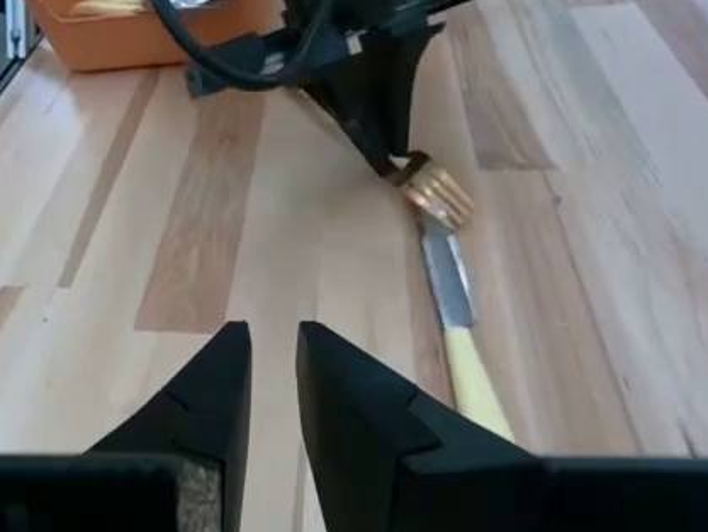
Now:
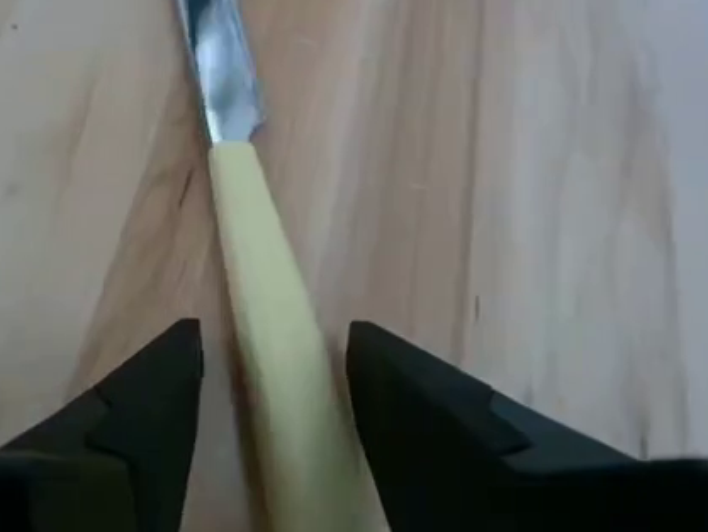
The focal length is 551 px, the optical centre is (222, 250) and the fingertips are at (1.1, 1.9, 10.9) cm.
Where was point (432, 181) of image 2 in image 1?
[569, 320]
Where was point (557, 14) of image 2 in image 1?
[607, 210]
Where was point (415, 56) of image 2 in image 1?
[530, 256]
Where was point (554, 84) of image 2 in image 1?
[622, 250]
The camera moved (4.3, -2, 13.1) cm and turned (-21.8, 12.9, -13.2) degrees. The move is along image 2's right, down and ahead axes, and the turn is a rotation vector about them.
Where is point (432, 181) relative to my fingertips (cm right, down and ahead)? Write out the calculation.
Same point in image 1: (569, 320)
Lens distortion: small, but the shift is too small to rely on once the turn is undone
Estimated depth ≈ 13.4 cm
Right of the camera = (x − centre x) × depth ÷ focal length = (432 − 222) × 13.4 ÷ 551 = 5.1 cm
Down from the camera = (y − centre y) × depth ÷ focal length = (181 − 250) × 13.4 ÷ 551 = -1.7 cm
From the fingertips = (right, down, depth) − fingertips = (5.1, -1.7, 13.4) − (1.1, 1.9, 10.9) = (4.0, -3.6, 2.5) cm
If I closed now, would that point be between the fingertips? no
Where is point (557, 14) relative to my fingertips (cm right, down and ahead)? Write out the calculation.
Same point in image 1: (607, 210)
Lens distortion: small
With the camera's turn undone = (607, 210) rotated by (21.8, -12.9, 13.2) degrees = (487, 78)
Shift in x = 487 − 557 = -70 px
Pixels from centre = 487 − 222 = 265 px
Depth = (focal length × move right − pixels from centre × move ahead) ÷ shift = (551 × 4.3 − 265 × 13.1) ÷ (-70) = (2369.3 − 3471.5) ÷ (-70) = -1102.2 ÷ (-70) = 15.7 cm
Right of the camera ≈ 9.7 cm
Down from the camera ≈ -6.8 cm
From the fingertips = (right, down, depth) − fingertips = (9.7, -6.8, 15.7) − (1.1, 1.9, 10.9) = (8.6, -8.7, 4.8) cm
If I closed now, would that point be between the fingertips? no
